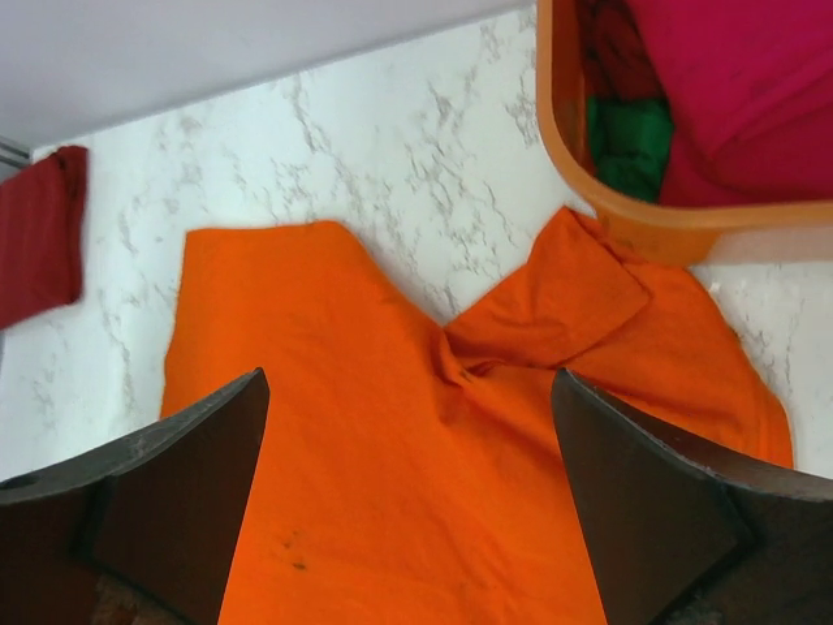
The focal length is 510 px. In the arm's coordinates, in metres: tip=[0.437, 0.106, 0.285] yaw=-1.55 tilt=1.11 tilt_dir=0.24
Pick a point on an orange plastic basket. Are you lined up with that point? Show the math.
Orange plastic basket: at (764, 233)
Where the gripper would land if lowered straight down: (552, 403)
Gap right in the picture ≈ 0.123 m
Gap up in the picture ≈ 0.072 m
Picture right, in the arm's axes = (cos(yaw), sin(yaw)) = (cos(-1.55), sin(-1.55)) = (0.021, -1.000)
Picture up, in the arm's axes = (-sin(yaw), cos(yaw)) = (1.000, 0.021)
Move = gap right × picture right + gap up × picture up = 0.123 × (0.021, -1.000) + 0.072 × (1.000, 0.021) = (0.075, -0.121) m
Goal = tip + move = (0.437, 0.106) + (0.075, -0.121) = (0.512, -0.015) m
Length of the move = √(0.075² + (-0.121)²) = 0.142 m
Lined up (within 0.02 m)? 0.142 ≥ 0.02, so no
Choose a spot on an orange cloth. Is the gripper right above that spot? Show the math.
Orange cloth: at (411, 501)
Where the gripper would land if lowered straight down: (552, 403)
Gap right in the picture ≈ -0.120 m
Gap up in the picture ≈ -0.079 m
Picture right, in the arm's axes = (cos(yaw), sin(yaw)) = (cos(-1.55), sin(-1.55)) = (0.021, -1.000)
Picture up, in the arm's axes = (-sin(yaw), cos(yaw)) = (1.000, 0.021)
Move = gap right × picture right + gap up × picture up = -0.120 × (0.021, -1.000) + (-0.079) × (1.000, 0.021) = (-0.082, 0.118) m
Goal = tip + move = (0.437, 0.106) + (-0.082, 0.118) = (0.355, 0.224) m
Length of the move = √((-0.082)² + 0.118²) = 0.144 m
Lined up (within 0.02 m)? 0.144 ≥ 0.02, so no
